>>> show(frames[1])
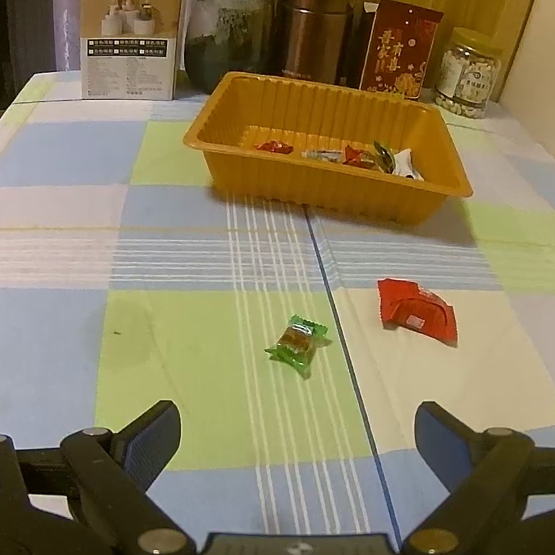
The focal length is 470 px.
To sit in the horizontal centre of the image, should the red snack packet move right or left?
Left.

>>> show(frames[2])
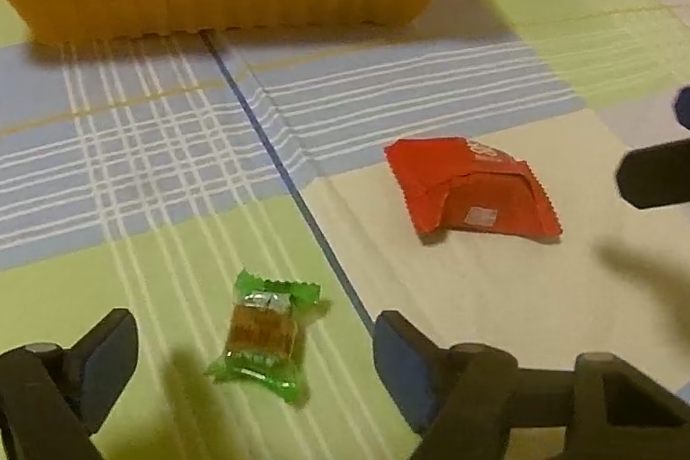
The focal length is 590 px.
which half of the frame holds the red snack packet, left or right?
Right.

